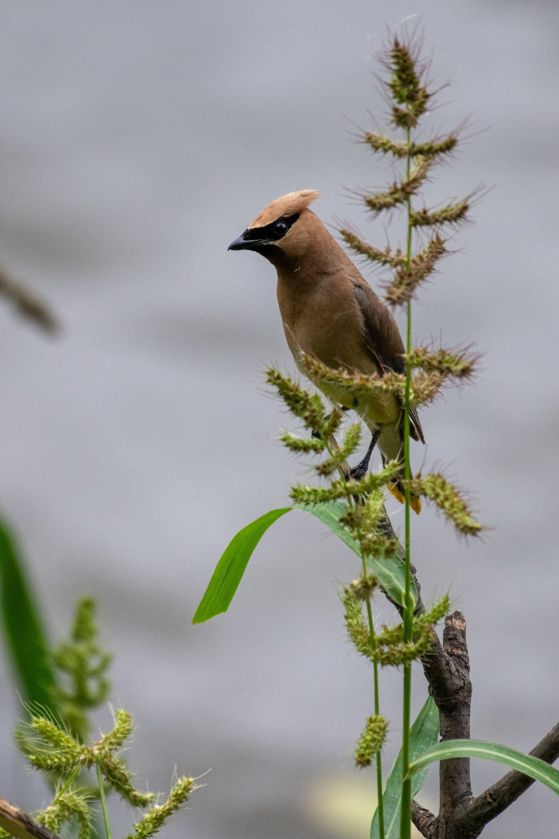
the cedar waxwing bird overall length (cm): 14.7
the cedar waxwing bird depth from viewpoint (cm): 55.4
